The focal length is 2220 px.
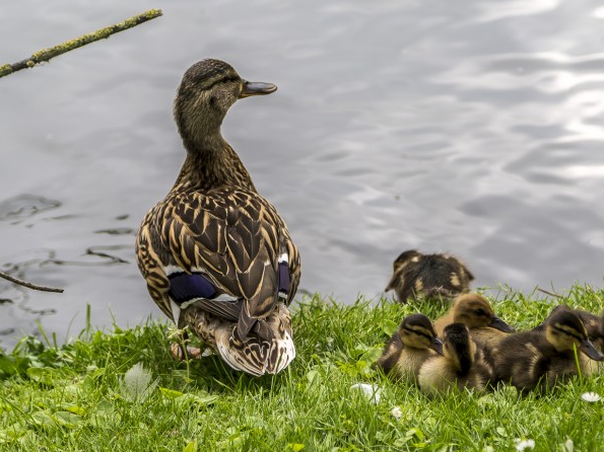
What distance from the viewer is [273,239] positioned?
12126 mm

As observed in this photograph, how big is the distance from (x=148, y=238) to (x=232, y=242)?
1.08 metres

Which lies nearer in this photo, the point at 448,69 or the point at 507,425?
the point at 507,425

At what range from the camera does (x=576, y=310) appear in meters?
10.9

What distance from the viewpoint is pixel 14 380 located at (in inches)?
476

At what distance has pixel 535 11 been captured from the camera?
23336 millimetres

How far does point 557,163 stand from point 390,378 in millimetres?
9931

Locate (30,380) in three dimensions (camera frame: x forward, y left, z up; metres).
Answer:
(11.99, 1.47, -0.84)

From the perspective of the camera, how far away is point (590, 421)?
832 centimetres

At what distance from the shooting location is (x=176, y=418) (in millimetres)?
9940

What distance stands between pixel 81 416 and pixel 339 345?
1.98 meters

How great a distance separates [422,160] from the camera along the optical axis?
2018 centimetres

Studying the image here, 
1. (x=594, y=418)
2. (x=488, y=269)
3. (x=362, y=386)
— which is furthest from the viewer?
(x=488, y=269)

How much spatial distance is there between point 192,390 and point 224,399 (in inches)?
20.1

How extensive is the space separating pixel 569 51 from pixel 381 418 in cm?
1371

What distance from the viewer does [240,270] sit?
1161 cm

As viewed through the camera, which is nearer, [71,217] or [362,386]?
[362,386]

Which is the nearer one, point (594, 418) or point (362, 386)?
point (594, 418)

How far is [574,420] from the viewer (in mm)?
8242

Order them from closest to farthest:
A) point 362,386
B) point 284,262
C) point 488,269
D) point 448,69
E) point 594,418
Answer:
point 594,418, point 362,386, point 284,262, point 488,269, point 448,69

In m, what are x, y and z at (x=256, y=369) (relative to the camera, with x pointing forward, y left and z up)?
(10.59, 0.22, -0.69)

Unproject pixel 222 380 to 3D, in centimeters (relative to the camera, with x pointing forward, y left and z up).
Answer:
(1139, 41, -80)

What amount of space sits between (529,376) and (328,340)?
2137mm
